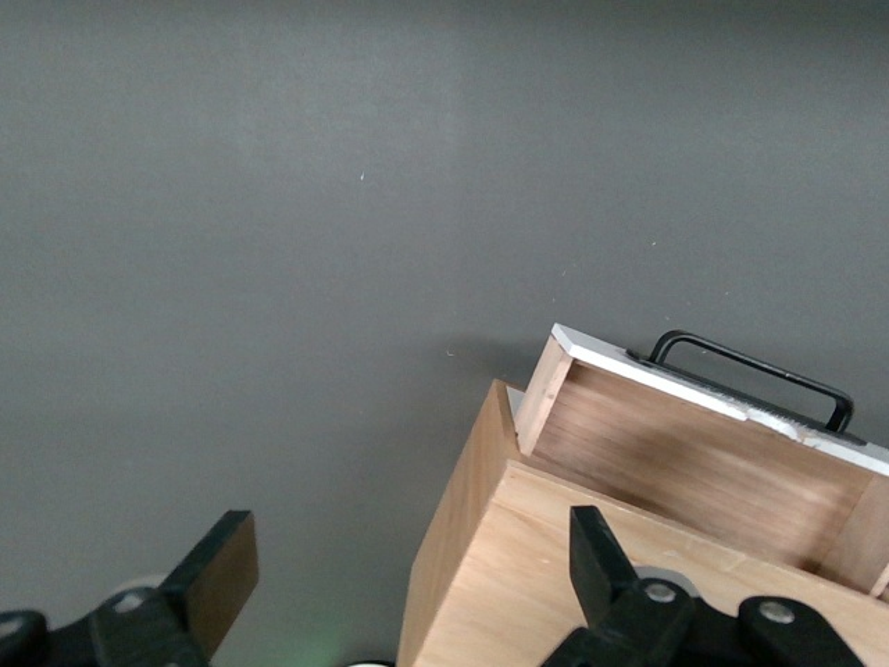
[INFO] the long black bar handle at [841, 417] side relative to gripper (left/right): Right.
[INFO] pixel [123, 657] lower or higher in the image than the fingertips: Lower.
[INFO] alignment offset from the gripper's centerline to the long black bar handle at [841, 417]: 0.326 m right, then 0.024 m down.
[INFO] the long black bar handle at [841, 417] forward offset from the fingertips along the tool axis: 0.265 m.
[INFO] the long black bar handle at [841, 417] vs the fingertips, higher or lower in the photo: Higher.
